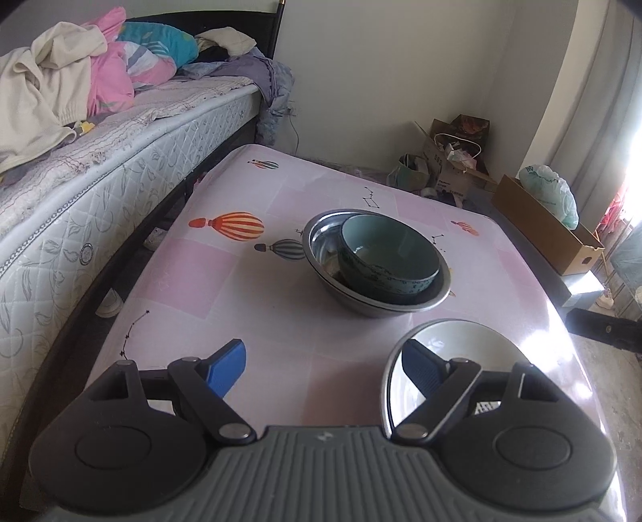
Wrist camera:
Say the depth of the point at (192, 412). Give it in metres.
It's 0.067 meters away.

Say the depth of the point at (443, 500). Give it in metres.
It's 0.038 meters away.

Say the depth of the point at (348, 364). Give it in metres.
It's 0.263 meters away.

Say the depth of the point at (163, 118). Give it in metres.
It's 0.616 meters away.

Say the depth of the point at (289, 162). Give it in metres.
It's 0.562 meters away.

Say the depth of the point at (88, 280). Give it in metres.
It's 0.469 meters away.

